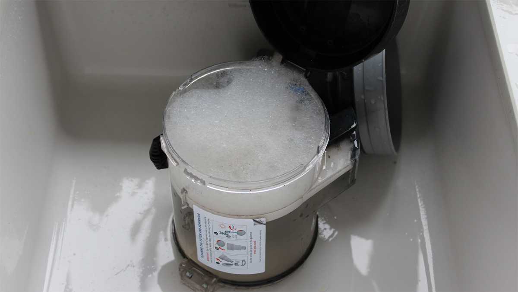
| the black plastic latch depth | 74.6 cm |
| the surface at (34, 75) vs the white soap suds farther | The surface at (34, 75) |
| Euclidean the black rubber seal at (261, 281)–the instruction sticker at (230, 242) | 8.7 cm |
| lens-to-black rubber seal at (261, 281) distance | 80.4 cm |
| the instruction sticker depth estimate | 73.4 cm |
| point-to-point distance the white soap suds at (246, 121)–the black plastic latch at (157, 154) | 8.5 cm |
